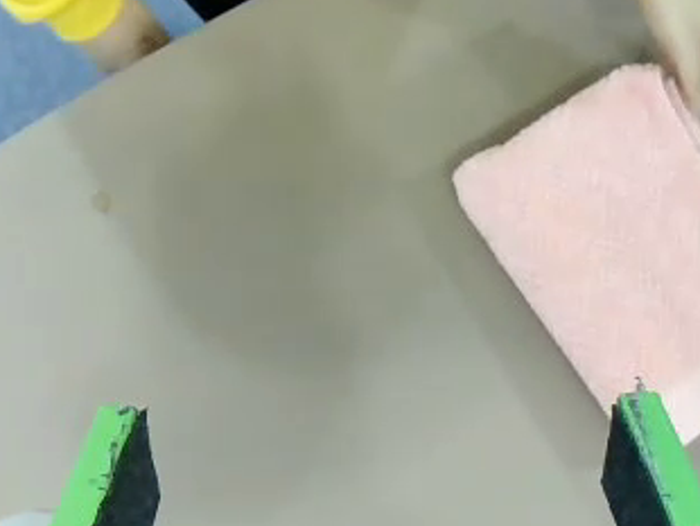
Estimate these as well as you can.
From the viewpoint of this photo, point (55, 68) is 66.1 in away.
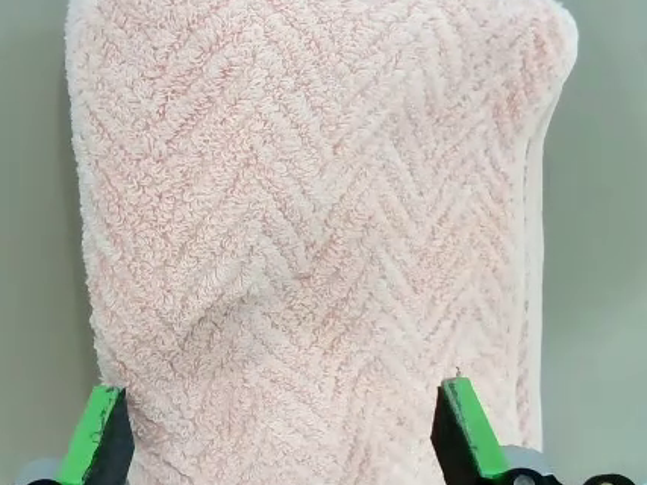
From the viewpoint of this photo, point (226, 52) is 5.4 in away.
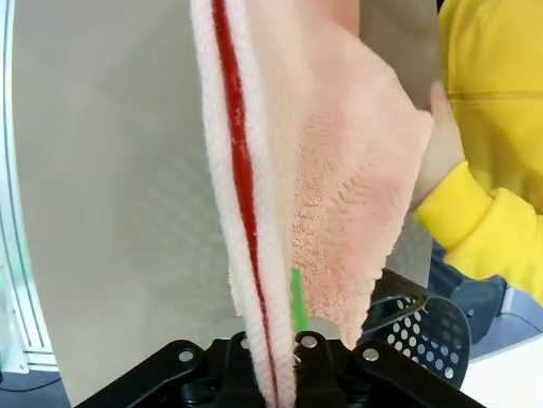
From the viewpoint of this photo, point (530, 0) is 12.9 in away.
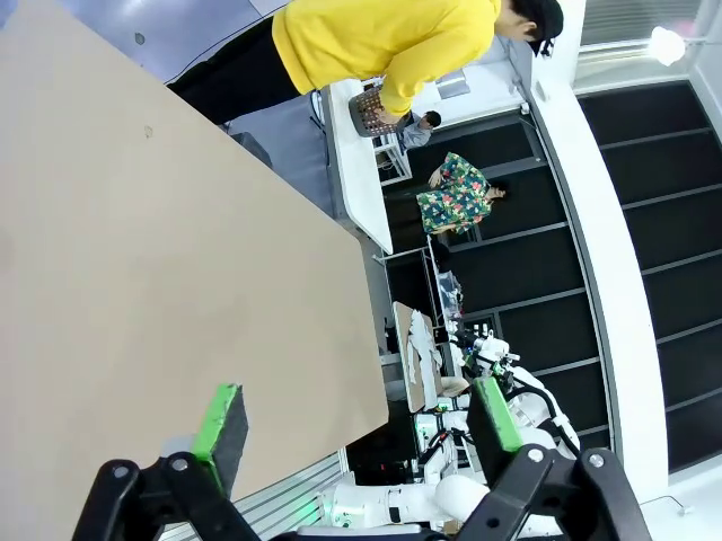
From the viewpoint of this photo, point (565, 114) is 150.0 in away.
